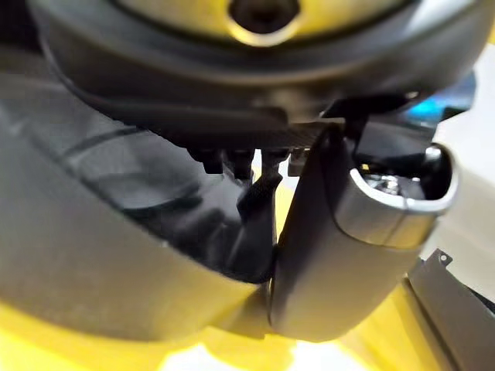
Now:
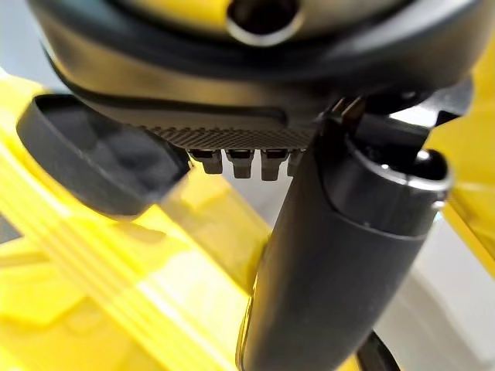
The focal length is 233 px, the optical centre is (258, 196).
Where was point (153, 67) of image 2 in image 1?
on the gripper
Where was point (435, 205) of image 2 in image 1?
on the gripper
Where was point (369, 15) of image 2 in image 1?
on the gripper
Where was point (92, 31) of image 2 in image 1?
on the gripper
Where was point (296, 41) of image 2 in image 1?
on the gripper
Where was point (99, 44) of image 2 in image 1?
on the gripper
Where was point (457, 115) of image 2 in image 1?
on the gripper
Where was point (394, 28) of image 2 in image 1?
on the gripper
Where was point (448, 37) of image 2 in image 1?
on the gripper
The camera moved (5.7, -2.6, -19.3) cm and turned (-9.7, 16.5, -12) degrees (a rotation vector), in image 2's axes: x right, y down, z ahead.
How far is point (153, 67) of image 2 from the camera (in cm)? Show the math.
In image 1: it moves with the camera, so can't triangulate
Estimated depth: about 5.0 cm
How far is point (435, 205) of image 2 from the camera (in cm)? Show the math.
In image 1: it moves with the camera, so can't triangulate
Estimated depth: about 6.3 cm
